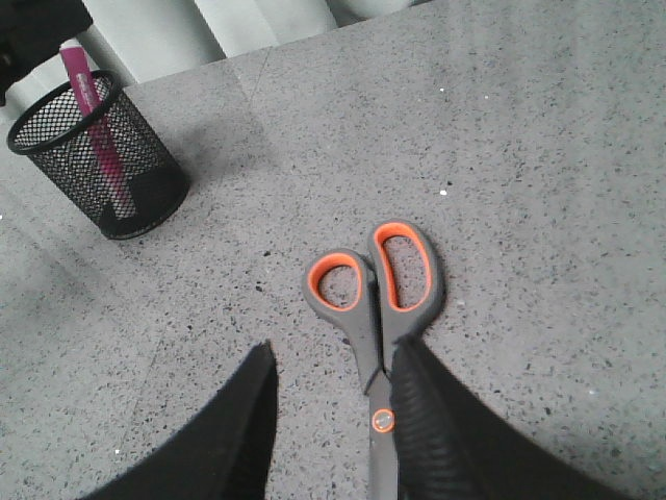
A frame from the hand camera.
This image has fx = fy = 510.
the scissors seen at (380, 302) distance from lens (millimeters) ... 270
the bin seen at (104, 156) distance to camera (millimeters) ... 365
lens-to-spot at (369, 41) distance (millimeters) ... 479
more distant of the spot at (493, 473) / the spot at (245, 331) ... spot at (245, 331)
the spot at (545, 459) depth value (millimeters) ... 68
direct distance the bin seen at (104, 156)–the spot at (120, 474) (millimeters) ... 214
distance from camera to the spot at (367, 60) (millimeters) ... 456
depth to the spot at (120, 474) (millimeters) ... 258
